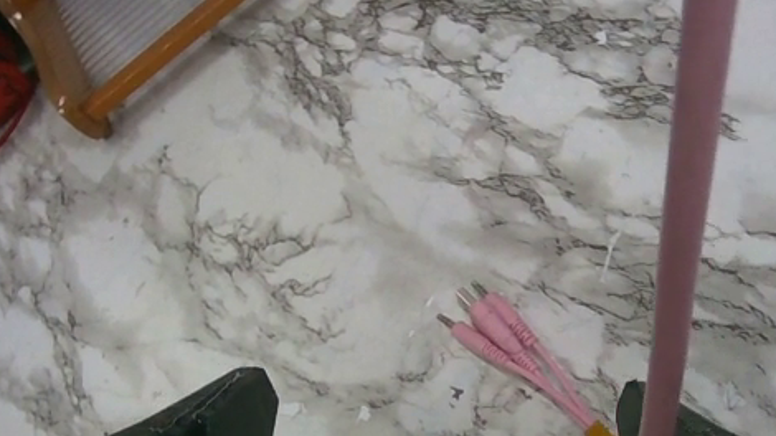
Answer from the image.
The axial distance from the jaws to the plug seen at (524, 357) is 89 millimetres.
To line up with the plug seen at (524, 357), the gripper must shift right.
